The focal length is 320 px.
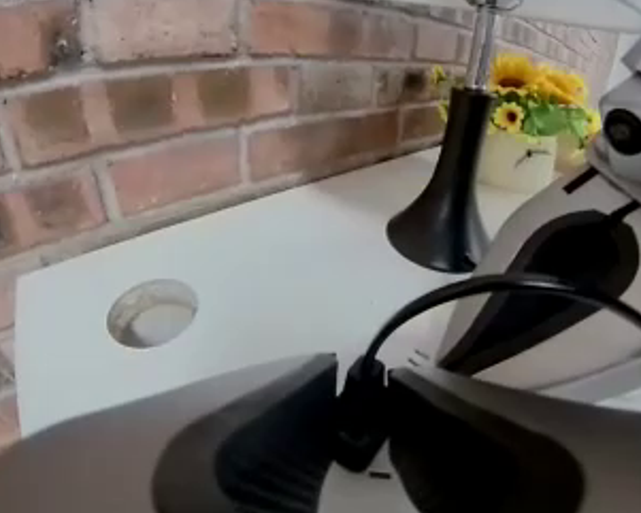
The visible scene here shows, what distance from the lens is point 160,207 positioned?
0.861ft

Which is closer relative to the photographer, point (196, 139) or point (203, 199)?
point (196, 139)

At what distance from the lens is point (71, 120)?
182 millimetres

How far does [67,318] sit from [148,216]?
10.7cm

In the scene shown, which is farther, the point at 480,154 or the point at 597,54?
the point at 597,54

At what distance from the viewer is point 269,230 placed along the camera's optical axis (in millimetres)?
277

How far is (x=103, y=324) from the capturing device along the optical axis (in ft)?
0.609

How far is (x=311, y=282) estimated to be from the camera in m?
0.230

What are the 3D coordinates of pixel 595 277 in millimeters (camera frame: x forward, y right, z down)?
(98, 102, 12)

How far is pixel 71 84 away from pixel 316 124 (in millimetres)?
227

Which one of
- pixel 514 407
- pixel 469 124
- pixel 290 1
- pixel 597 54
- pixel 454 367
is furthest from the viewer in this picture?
pixel 597 54

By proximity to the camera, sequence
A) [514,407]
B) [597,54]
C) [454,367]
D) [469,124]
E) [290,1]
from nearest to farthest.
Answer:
[514,407], [454,367], [469,124], [290,1], [597,54]

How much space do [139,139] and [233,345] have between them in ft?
0.553

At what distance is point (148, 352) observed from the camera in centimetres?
17.5

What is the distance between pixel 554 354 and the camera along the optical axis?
88mm

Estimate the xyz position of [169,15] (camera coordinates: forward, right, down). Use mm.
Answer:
(182, -114, -166)

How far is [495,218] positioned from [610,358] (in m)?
0.269

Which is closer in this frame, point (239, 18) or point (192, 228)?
point (239, 18)

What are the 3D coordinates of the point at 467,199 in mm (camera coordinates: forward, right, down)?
(232, 115, -43)

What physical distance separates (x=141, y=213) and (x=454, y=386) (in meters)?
0.262

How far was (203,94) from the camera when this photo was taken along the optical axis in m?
0.233

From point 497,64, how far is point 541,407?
0.393 m

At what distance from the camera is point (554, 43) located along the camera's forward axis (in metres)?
0.681
